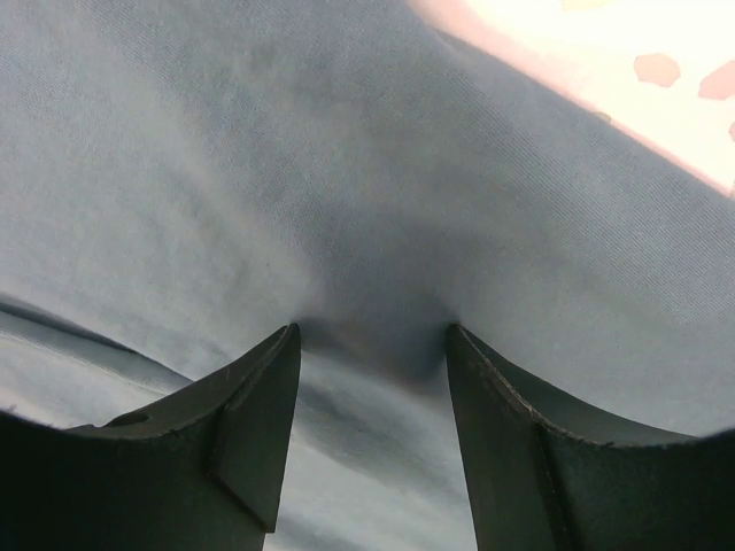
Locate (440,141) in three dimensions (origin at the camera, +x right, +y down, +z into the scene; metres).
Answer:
(0.016, -0.036, 0.117)

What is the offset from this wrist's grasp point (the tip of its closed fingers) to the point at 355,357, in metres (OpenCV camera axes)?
(-0.006, 0.008, 0.006)

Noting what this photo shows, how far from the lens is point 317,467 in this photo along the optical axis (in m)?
0.193

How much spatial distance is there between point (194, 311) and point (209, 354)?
1.8 centimetres

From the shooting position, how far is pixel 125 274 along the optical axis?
148mm

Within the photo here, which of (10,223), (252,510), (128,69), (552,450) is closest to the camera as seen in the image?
(552,450)

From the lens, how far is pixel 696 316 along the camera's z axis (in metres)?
0.141

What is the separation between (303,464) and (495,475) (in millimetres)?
123

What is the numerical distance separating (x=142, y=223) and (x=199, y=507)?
98 mm

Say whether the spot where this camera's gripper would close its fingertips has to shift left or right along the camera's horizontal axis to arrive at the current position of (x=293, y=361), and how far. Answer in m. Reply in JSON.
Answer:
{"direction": "left", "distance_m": 0.024}

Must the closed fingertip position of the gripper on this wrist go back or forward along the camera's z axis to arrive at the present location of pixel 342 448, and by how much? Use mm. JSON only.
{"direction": "forward", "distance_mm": 37}

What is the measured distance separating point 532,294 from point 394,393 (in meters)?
0.062

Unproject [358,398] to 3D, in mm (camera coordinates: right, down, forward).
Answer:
(-7, 44, 170)

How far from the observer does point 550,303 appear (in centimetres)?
14.0

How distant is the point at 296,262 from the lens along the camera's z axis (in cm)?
13.8

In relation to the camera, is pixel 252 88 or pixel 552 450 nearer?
pixel 552 450

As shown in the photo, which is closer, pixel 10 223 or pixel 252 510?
pixel 252 510

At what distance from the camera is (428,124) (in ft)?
0.376

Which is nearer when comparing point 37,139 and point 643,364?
point 37,139

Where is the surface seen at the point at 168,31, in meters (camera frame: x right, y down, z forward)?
(-0.051, -0.061, 0.109)

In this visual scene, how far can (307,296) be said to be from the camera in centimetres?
14.4

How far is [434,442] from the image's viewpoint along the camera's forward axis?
0.594 ft

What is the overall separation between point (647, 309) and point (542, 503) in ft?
0.327

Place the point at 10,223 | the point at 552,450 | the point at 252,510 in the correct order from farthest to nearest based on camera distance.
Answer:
the point at 10,223, the point at 252,510, the point at 552,450

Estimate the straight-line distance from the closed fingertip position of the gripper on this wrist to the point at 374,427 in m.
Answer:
0.049

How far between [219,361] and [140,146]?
78 mm

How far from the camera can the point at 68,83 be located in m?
0.117
